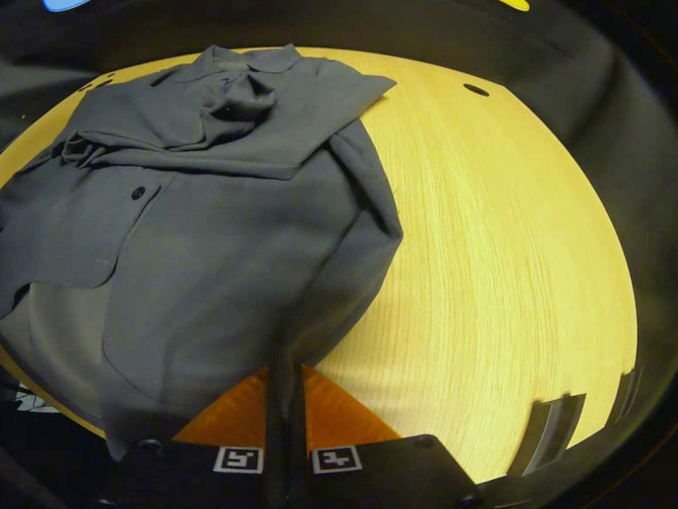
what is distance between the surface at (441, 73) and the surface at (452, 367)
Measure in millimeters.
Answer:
642
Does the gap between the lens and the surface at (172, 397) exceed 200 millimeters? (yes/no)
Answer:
no
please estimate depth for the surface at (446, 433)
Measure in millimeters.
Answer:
128
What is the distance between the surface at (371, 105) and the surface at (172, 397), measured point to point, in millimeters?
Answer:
395
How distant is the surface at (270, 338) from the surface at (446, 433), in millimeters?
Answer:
128
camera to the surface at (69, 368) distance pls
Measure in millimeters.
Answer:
103
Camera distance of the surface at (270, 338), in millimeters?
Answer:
147
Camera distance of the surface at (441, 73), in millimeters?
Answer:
479
